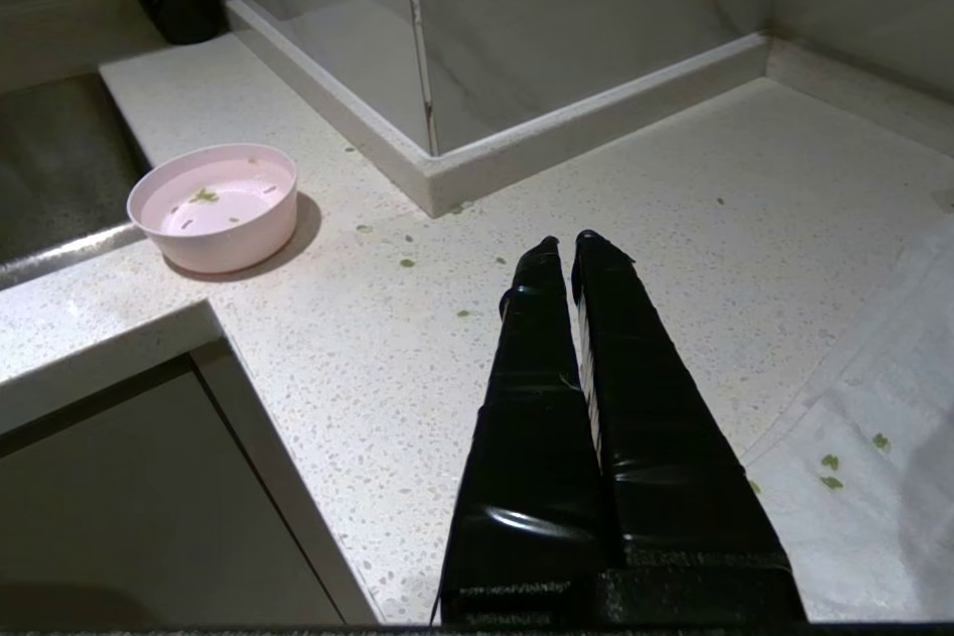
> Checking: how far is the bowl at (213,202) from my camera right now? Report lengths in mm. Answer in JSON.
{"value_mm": 516}
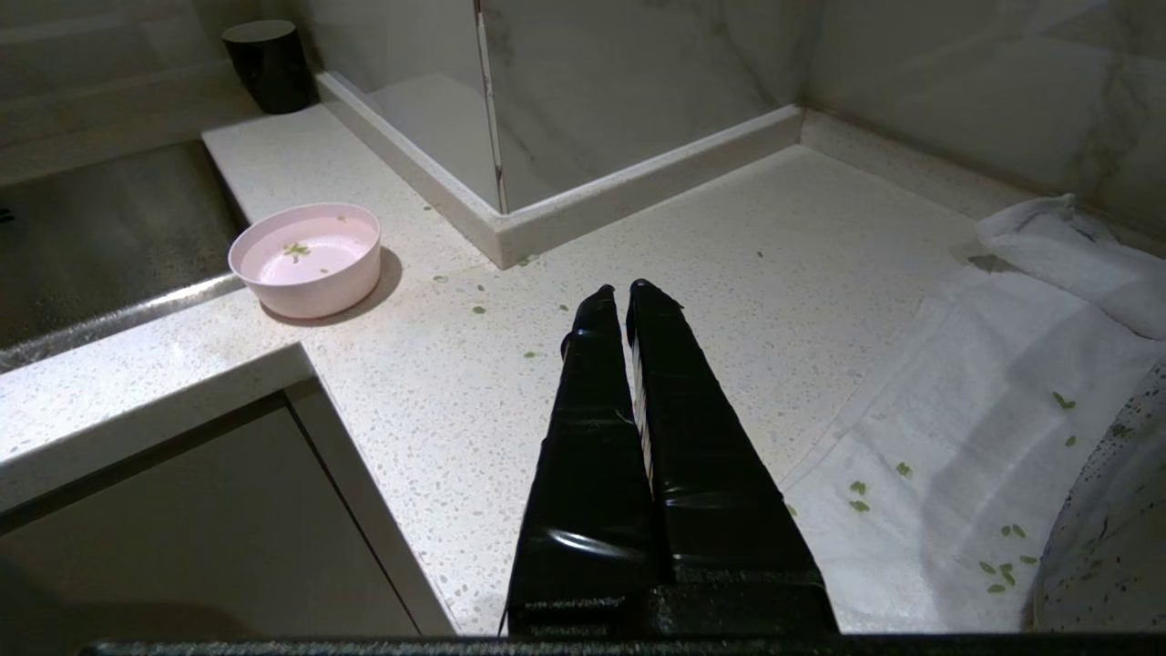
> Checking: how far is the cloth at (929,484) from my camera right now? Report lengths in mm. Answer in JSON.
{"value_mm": 358}
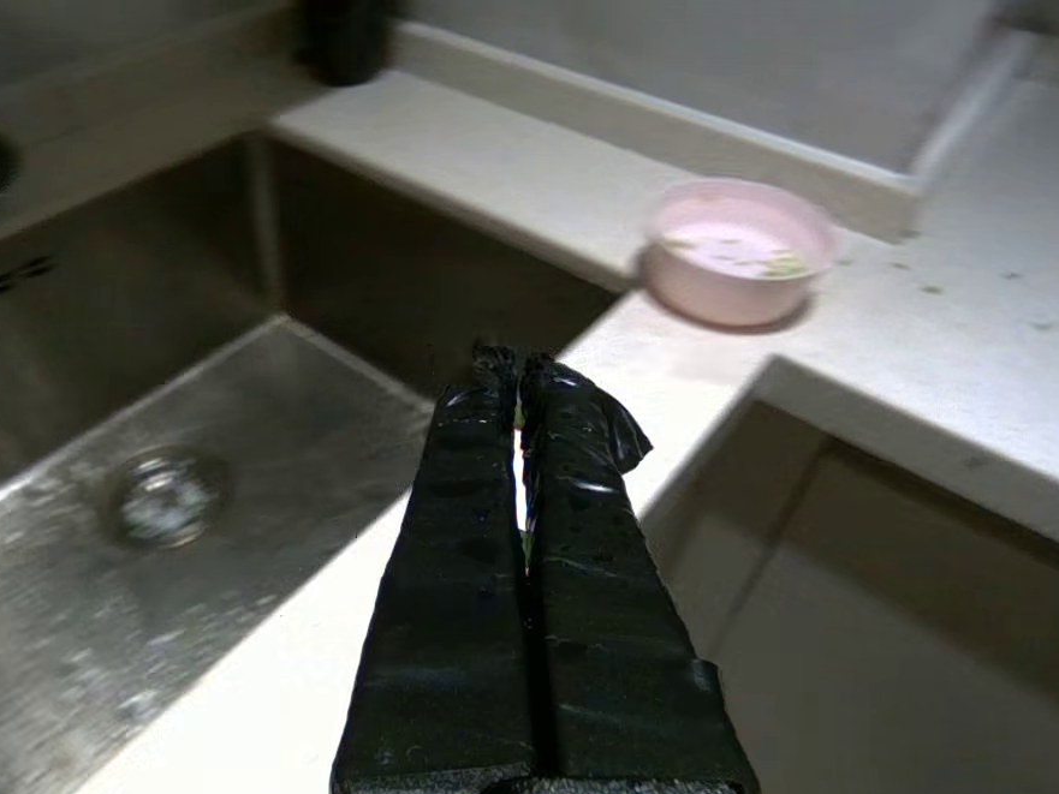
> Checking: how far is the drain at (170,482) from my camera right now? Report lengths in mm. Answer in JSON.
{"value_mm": 686}
